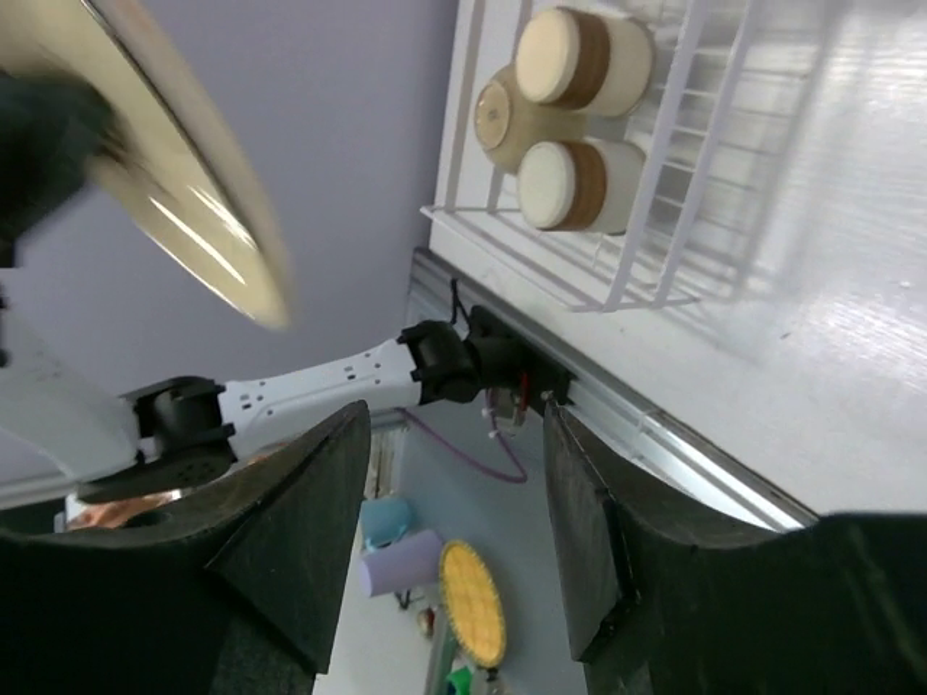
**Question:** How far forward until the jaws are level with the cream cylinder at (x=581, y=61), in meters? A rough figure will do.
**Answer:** 0.33 meters.

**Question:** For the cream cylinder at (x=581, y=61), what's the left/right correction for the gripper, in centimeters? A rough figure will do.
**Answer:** 8 centimeters to the right.

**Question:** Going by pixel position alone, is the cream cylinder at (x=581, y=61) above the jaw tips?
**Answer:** Yes.

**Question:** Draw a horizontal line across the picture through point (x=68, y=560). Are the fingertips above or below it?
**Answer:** Above.

